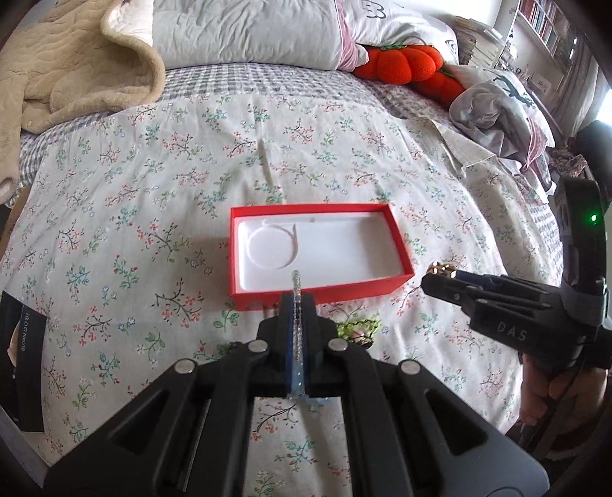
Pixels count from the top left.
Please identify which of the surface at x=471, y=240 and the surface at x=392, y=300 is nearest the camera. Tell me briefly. The surface at x=392, y=300 is closest.
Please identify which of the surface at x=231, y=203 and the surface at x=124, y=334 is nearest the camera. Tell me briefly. The surface at x=124, y=334 is closest.
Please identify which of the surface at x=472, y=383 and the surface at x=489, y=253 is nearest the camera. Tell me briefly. The surface at x=472, y=383 is closest.
